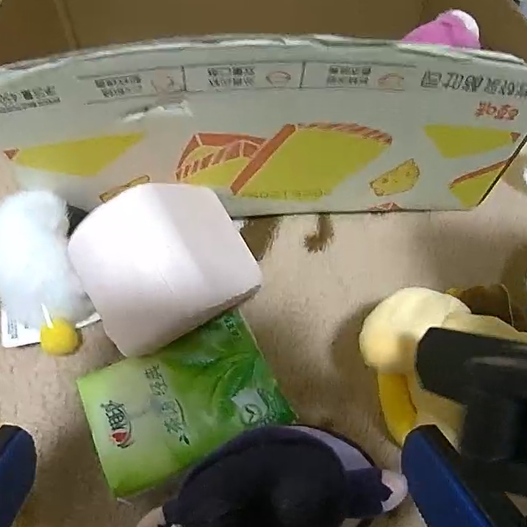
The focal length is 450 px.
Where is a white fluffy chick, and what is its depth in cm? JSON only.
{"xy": [27, 263], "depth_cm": 17.0}
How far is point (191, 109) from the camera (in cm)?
15.6
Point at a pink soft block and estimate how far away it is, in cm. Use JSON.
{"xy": [159, 268], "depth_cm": 14.7}
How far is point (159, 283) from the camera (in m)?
0.147
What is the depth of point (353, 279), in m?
0.216
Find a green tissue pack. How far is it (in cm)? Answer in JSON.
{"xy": [182, 409], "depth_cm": 16.3}
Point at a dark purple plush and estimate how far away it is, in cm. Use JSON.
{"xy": [277, 507], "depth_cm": 9.2}
